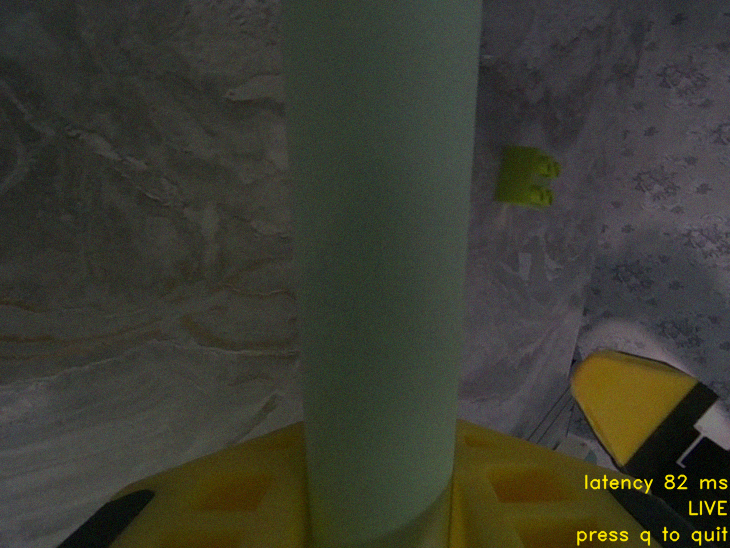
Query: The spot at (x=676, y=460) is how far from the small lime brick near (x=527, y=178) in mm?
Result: 168
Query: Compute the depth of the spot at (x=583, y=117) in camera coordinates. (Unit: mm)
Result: 348
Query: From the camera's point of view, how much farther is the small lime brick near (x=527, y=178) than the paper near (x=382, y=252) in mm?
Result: 199
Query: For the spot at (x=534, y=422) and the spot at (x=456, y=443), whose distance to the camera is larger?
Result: spot at (x=534, y=422)
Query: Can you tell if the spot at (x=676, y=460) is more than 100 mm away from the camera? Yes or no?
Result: Yes
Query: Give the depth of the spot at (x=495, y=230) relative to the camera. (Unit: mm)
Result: 270
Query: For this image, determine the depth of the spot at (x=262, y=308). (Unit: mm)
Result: 143
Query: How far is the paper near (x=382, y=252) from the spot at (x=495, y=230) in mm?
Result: 236
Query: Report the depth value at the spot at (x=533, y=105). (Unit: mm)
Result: 267
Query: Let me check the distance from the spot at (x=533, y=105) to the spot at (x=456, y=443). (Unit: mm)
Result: 246
